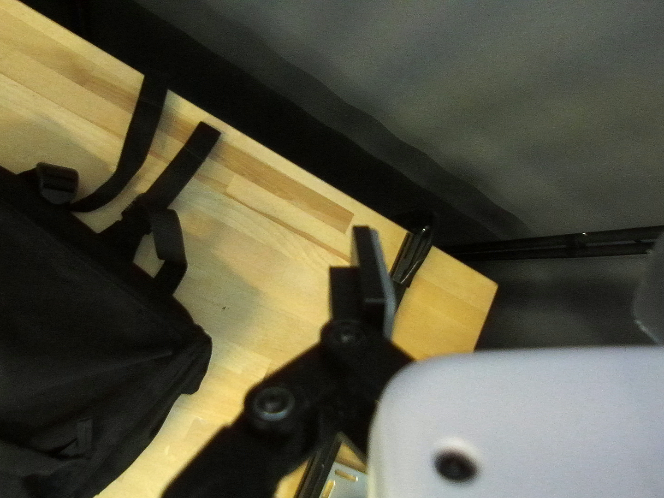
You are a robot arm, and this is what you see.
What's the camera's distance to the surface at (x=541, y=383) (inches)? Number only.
2.9
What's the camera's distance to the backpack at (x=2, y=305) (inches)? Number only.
14.3
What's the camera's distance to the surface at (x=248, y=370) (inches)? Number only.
21.0
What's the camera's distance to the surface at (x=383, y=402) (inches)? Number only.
3.0
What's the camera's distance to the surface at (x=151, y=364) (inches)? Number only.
15.5
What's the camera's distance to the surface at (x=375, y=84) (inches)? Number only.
24.2
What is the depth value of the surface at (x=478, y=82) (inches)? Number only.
20.8
